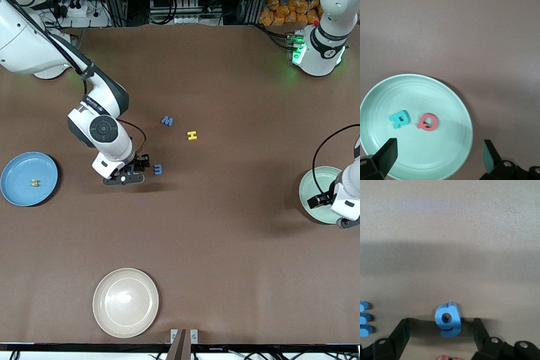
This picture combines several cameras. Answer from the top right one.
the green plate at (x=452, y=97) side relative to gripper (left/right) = Right
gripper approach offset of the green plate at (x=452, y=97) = 0.079 metres
